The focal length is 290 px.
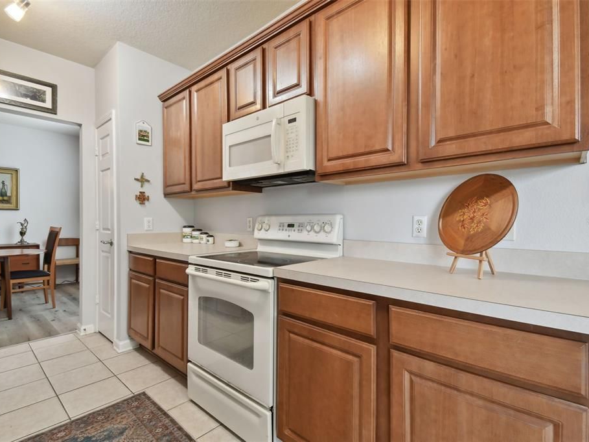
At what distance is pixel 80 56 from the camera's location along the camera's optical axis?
2700 millimetres

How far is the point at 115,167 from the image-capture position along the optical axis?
2527 mm

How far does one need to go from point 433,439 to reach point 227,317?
1.06 metres

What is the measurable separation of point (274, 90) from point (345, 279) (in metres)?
1.25

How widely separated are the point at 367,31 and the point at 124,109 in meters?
2.18

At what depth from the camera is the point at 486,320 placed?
0.83 metres

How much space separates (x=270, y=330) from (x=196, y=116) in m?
1.86

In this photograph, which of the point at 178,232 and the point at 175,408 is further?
the point at 178,232

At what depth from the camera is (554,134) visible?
974 mm

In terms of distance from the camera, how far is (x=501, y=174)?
1.31 m

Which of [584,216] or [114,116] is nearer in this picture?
[584,216]

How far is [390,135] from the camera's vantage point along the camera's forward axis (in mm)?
1334

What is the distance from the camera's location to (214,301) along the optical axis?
167 cm

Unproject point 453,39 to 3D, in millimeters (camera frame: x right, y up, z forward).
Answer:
(627, 716, 1158)

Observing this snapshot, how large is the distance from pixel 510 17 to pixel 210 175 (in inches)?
76.0

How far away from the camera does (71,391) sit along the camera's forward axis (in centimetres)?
189

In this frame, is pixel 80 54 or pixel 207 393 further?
pixel 80 54

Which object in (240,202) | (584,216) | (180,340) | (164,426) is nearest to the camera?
(584,216)

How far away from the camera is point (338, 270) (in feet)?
4.25

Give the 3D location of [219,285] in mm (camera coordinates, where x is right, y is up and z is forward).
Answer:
(-403, -348, 1568)

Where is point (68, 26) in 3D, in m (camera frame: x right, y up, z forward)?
(-1.78, 1.53, 2.27)

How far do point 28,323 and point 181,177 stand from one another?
96.3 inches

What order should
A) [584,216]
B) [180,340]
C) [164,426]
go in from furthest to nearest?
[180,340] > [164,426] > [584,216]
